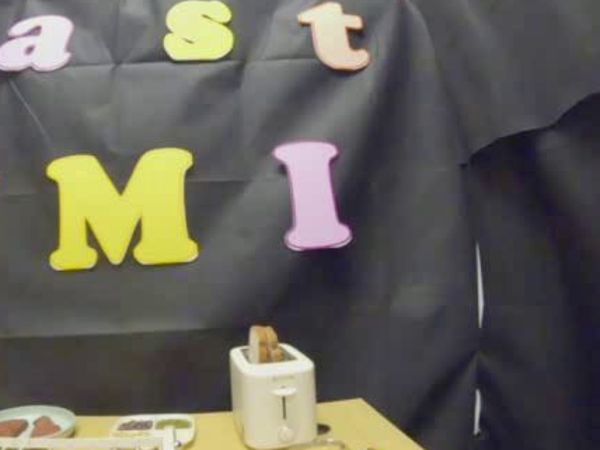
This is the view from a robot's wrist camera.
lens-to-pixel (431, 18) distance: 46.9in
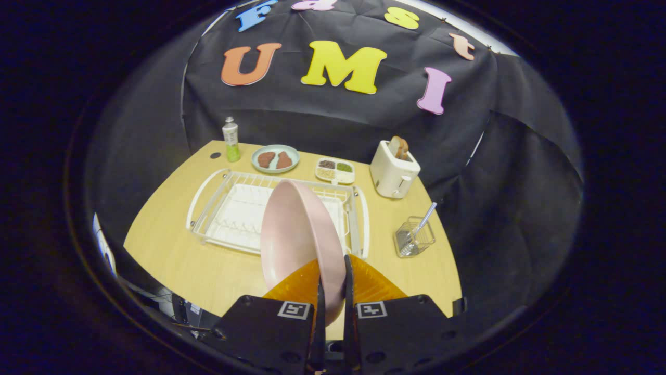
lens-to-pixel (317, 148) distance: 32.5in
